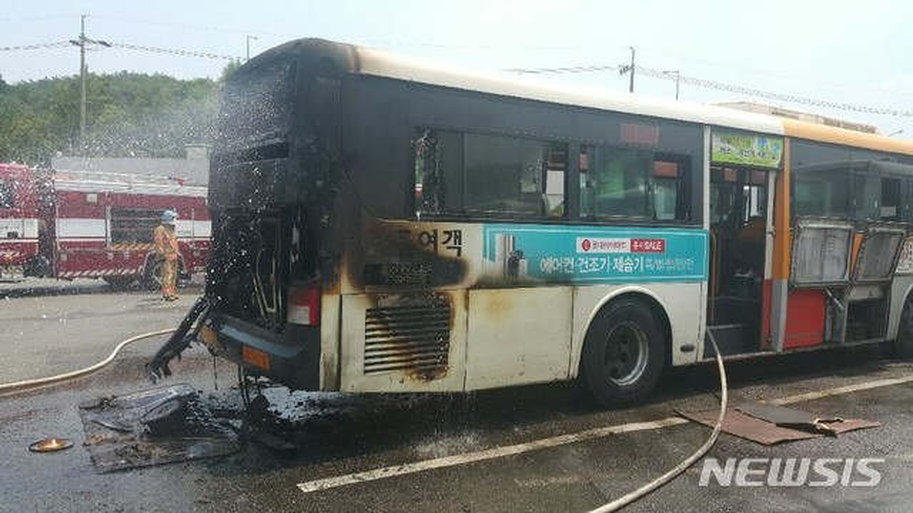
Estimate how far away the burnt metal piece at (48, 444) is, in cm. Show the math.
Opposite edges: (28, 446), (73, 443)
Actual size: about 32.9 cm
Size in the image = sqrt((73 - 28)^2 + (446 - 443)^2) = 45 px
Focal length: about 720 px
Distance = focal length * actual size / size in the image = 720 * 32.9 / 45 = 526.4 cm
